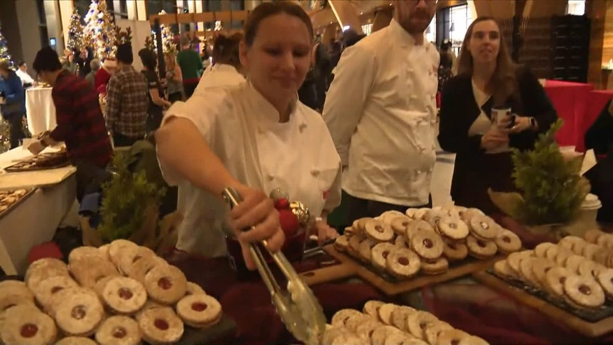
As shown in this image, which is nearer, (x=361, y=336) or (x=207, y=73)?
(x=361, y=336)

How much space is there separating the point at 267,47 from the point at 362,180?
0.98m

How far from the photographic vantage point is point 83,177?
3.25m

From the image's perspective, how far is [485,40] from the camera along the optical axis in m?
2.27

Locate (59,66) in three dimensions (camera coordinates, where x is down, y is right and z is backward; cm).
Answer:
(-68, -158, -353)

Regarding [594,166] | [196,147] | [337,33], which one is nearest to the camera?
[196,147]

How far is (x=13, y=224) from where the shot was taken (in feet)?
8.39

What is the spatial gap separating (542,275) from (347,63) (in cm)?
117

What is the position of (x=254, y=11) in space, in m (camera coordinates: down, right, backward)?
(-0.39, -0.13, -1.33)

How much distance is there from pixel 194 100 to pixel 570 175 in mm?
1060

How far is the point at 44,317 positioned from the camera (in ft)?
2.85

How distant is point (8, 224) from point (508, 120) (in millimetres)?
2179

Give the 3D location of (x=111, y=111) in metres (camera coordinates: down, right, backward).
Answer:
(-0.51, -1.63, -4.62)

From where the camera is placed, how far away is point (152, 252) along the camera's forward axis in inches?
44.3

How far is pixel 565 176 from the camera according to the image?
1557 mm

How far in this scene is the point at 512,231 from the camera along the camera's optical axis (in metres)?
1.47

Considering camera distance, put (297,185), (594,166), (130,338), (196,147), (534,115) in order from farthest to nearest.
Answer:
1. (534,115)
2. (594,166)
3. (297,185)
4. (196,147)
5. (130,338)

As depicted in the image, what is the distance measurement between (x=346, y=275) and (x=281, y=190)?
0.27 m

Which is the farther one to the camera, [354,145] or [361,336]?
[354,145]

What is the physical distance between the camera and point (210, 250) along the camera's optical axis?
1457mm

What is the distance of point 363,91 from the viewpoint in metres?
2.08

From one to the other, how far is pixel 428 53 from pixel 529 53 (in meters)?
6.81
